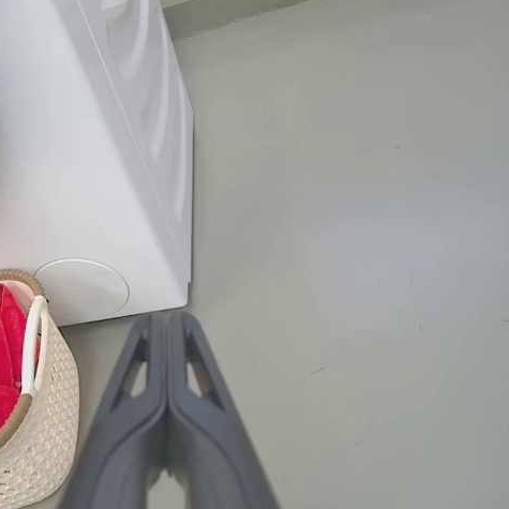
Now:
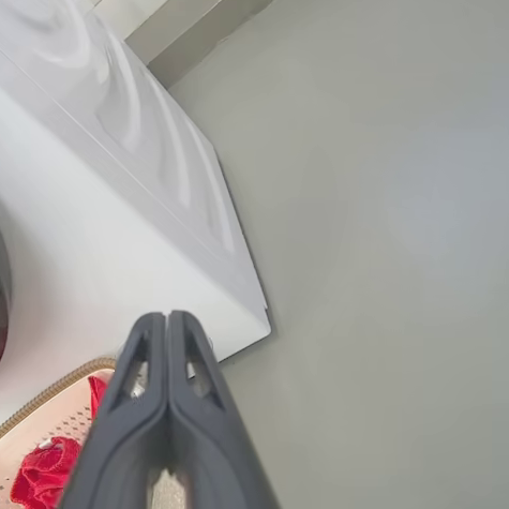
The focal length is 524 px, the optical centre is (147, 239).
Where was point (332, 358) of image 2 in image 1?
[232, 347]
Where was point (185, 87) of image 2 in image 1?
[190, 47]
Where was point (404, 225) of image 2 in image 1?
[340, 253]
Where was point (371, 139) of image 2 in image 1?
[339, 167]
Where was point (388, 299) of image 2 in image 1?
[301, 313]
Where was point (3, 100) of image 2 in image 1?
out of view
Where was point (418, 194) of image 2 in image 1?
[362, 231]
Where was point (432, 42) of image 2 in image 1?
[425, 102]
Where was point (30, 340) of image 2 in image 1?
out of view
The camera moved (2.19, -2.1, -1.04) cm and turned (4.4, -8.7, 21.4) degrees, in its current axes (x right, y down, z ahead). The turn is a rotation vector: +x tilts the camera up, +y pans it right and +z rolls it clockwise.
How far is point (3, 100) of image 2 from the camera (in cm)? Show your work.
Same point in image 1: out of view, so can't triangulate
Depth by eye ≈ 36.1 cm
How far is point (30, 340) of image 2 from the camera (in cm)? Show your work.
Same point in image 1: out of view, so can't triangulate
Depth by eye ≈ 52.2 cm
